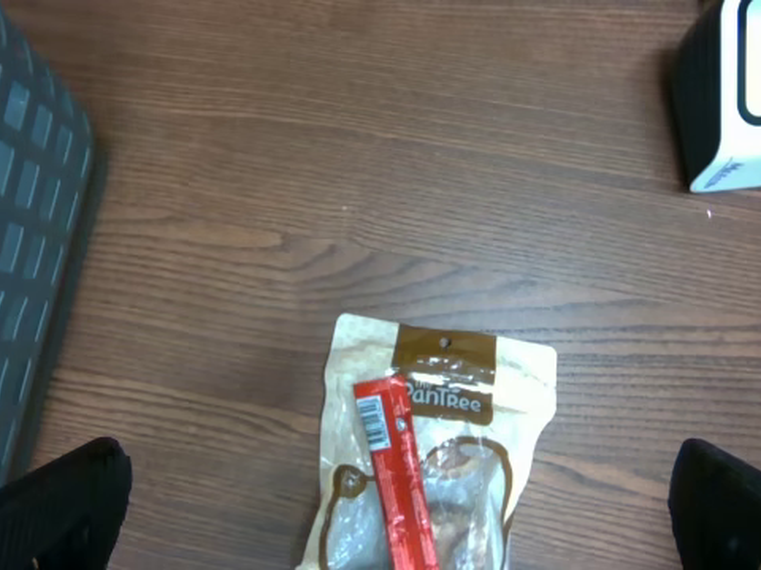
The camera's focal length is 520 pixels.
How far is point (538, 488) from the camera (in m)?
0.35
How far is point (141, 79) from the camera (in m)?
0.40
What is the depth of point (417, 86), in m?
0.40
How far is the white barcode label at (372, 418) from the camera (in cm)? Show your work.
Physical size ≈ 3.4 cm
Opposite edges: (368, 396), (379, 450)
Size in the image = √((379 - 368)² + (450 - 396)²) = 55 px
Depth = focal length × physical size / size in the image = 520 × 3.4 / 55 = 32.1 cm
